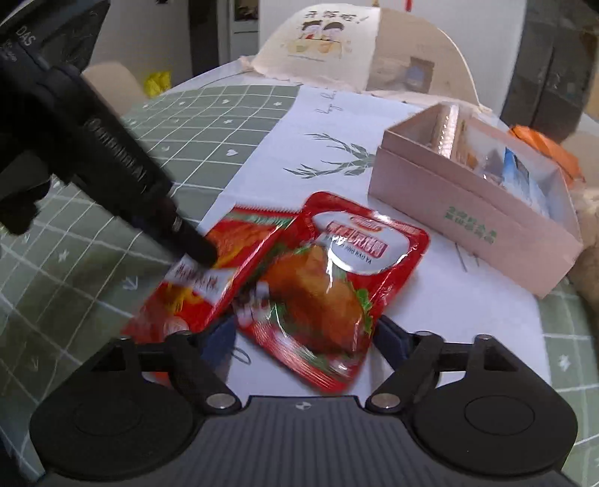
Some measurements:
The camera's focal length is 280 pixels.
Depth to the green checked cloth at x=210, y=120, please. Use cm. Number only.
=> 38.0
Which would the camera see as farther away: the beige food cover at x=337, y=41 or the shiny silvery packet at x=447, y=129?
=> beige food cover
What's the camera's distance to the blue-and-white pack at x=518, y=175 (cm)? Number only.
=> 19.9
What's the distance from my viewpoint to the desk at x=337, y=124 (cm)? Number only.
=> 37.5
Find the depth of the pink cardboard box at x=476, y=221. Use cm. Number only.
=> 19.3
Range to the point at x=132, y=120 (cm)? Number only.
=> 40.1
How far from the shiny silvery packet at x=447, y=129 is the green checked cloth at x=210, y=120 (cm)? Number only.
=> 33.2
